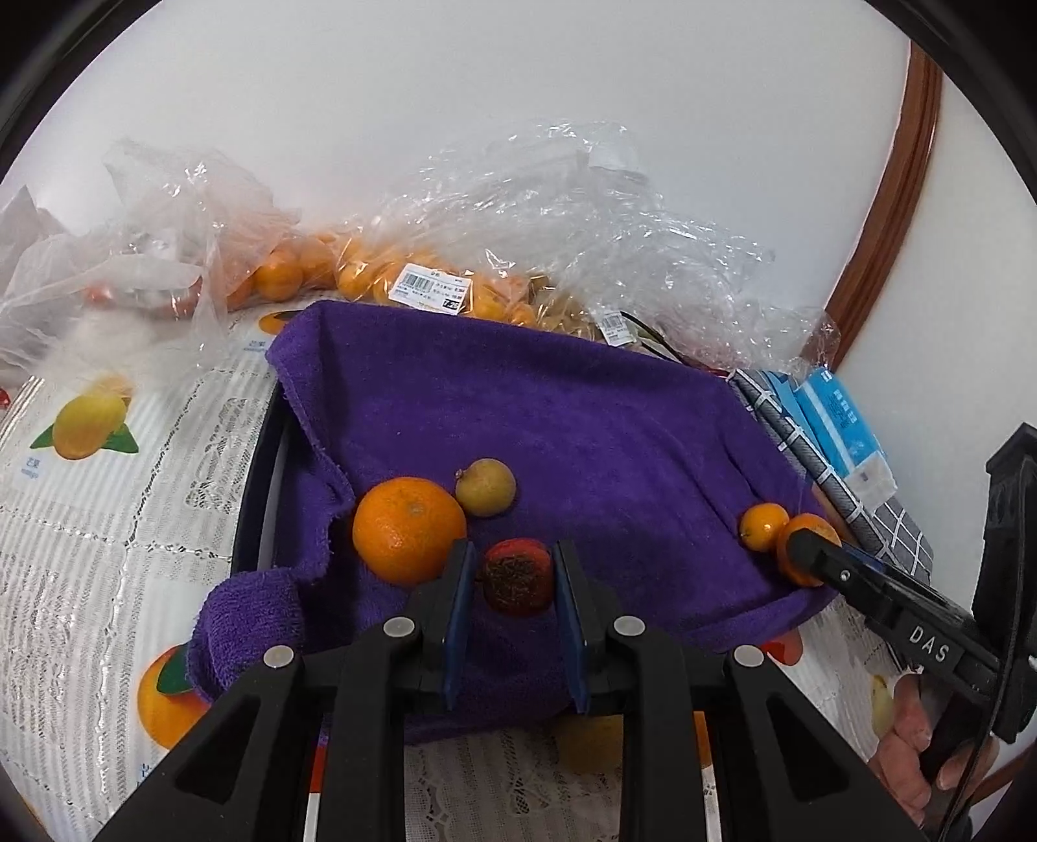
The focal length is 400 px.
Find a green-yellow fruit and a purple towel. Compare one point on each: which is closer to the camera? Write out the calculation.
Green-yellow fruit: at (484, 492), depth ≈ 16.3 cm
Purple towel: at (635, 457), depth ≈ 24.4 cm
Comparison: 16.3 < 24.4
Answer: green-yellow fruit
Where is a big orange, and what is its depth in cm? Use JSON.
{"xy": [408, 521], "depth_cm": 12.8}
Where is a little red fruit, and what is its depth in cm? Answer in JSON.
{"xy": [516, 574], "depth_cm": 10.9}
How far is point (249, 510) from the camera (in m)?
0.108
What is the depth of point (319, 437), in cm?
15.1
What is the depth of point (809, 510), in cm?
22.7
